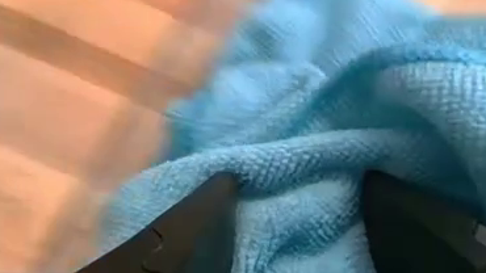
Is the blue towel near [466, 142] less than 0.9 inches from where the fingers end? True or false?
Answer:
False
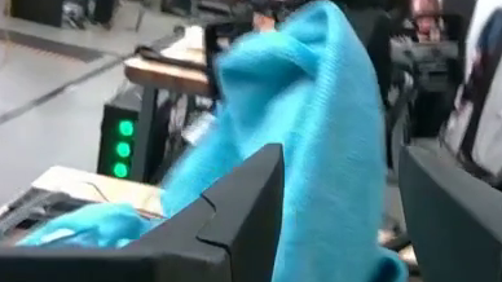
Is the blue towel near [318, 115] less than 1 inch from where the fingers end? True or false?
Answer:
False
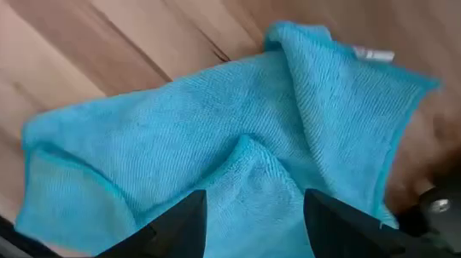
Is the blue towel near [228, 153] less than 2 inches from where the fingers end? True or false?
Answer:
False
